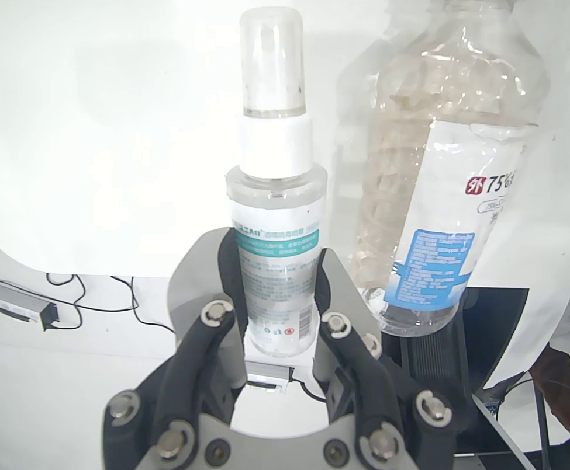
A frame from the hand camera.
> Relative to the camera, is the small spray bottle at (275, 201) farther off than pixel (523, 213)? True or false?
false
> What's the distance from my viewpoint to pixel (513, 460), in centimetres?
~52.5 cm
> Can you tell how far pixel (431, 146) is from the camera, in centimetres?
~10.8 cm
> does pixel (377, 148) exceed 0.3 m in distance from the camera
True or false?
false
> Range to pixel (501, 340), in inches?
~24.3 in
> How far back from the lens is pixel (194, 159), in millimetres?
~176 mm
